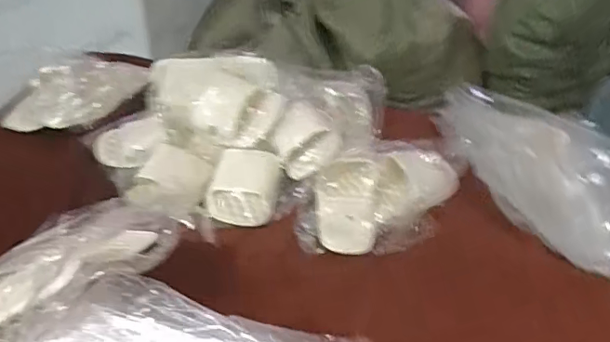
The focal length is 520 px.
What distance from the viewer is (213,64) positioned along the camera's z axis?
35.83 inches

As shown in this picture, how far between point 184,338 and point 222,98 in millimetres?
488

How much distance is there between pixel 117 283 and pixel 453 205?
49.3cm

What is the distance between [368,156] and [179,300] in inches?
14.65

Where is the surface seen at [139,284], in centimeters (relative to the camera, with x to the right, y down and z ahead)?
(-18.8, 13.0, 59.3)

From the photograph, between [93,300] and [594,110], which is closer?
[93,300]

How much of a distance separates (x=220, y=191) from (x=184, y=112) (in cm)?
18.3

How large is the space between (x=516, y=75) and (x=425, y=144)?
120.3cm

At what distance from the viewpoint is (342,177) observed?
80.1 centimetres

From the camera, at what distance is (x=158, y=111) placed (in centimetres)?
85.9

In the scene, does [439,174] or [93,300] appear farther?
[439,174]

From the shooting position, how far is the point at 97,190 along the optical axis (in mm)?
897

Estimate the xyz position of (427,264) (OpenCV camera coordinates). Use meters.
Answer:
(0.174, 0.133, 0.740)

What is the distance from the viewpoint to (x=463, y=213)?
78.8cm

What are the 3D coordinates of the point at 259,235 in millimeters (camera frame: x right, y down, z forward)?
(-67, 96, 775)

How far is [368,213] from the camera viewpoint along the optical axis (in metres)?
0.78

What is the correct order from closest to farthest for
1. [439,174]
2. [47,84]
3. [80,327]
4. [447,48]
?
1. [80,327]
2. [439,174]
3. [47,84]
4. [447,48]

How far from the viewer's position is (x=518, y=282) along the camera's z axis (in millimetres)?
693

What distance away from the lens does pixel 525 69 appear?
1869mm

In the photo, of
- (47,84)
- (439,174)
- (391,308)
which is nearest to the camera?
(391,308)

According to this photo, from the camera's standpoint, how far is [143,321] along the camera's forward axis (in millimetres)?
565

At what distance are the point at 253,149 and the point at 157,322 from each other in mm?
351

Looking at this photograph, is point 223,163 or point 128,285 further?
point 223,163
